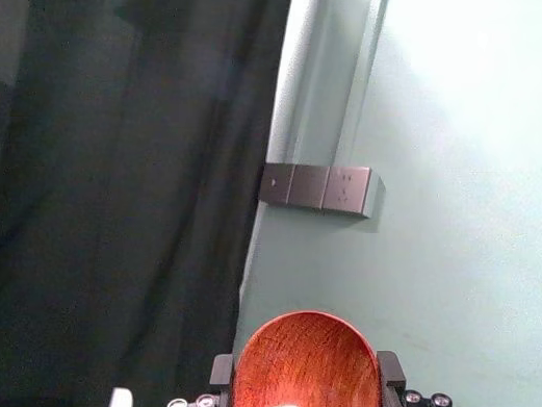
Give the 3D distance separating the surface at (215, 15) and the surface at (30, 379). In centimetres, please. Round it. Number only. 79
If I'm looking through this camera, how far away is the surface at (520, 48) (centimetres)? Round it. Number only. 65
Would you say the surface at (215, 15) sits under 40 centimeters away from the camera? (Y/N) N
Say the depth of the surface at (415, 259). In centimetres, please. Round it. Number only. 69
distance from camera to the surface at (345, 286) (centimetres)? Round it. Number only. 76
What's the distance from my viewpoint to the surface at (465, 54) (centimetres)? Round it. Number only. 70
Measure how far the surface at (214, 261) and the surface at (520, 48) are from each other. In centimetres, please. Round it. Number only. 69
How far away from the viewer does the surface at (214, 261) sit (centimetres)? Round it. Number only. 90
